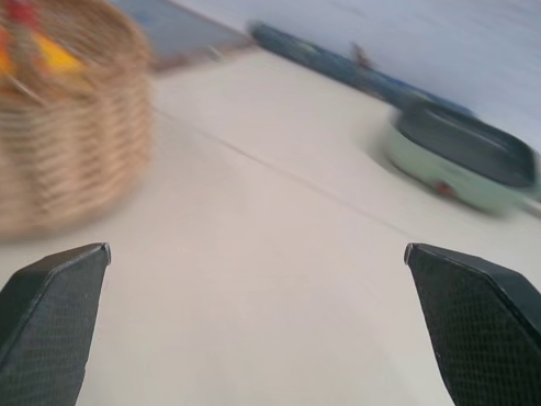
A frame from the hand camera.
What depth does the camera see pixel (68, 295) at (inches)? 3.0
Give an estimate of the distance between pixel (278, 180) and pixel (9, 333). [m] 0.350
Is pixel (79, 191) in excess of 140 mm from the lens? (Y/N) Y
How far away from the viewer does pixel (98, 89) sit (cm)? 23.1
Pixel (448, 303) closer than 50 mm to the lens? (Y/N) N
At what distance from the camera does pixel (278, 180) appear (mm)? 404
